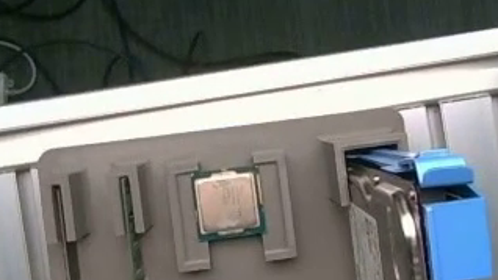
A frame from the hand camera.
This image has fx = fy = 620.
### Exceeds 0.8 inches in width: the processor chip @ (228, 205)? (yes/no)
Yes

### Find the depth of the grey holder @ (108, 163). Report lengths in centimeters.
34.4 centimeters

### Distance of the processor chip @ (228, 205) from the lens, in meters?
0.334 meters

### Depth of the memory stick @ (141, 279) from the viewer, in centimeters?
33.2 centimeters

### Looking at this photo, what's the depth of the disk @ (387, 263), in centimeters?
24.0 centimeters

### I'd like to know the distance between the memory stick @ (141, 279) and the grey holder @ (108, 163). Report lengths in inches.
2.6 inches

